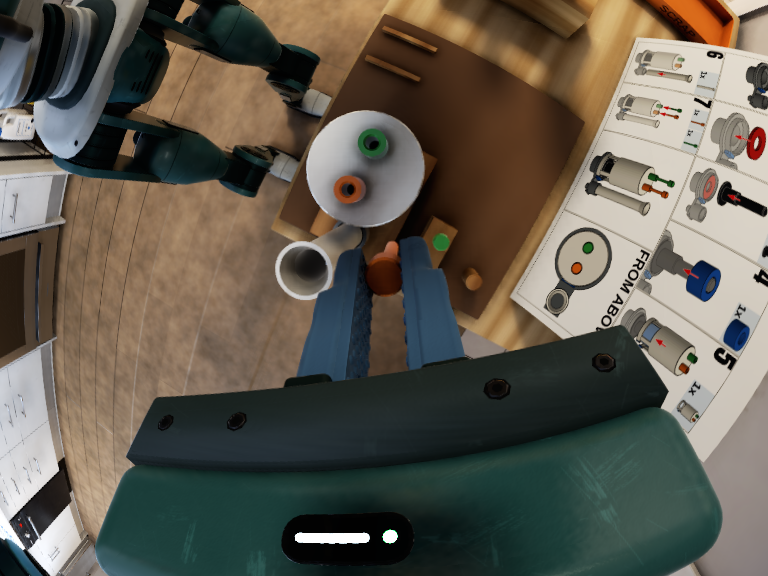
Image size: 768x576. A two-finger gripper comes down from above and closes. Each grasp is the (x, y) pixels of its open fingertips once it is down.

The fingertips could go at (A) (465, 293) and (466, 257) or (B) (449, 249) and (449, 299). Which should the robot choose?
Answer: A

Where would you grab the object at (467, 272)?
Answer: [[456, 285], [483, 267]]

